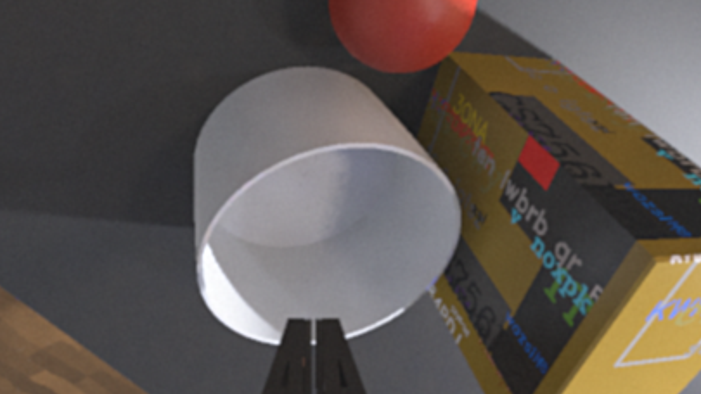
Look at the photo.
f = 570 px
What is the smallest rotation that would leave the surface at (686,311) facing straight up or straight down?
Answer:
0°
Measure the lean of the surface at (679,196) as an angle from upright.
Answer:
0°
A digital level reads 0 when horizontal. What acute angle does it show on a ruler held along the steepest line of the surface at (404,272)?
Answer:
87°
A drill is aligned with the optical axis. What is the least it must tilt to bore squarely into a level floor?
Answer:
42°
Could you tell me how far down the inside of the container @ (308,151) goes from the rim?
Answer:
0.044 m
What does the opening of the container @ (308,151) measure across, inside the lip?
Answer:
0.076 m
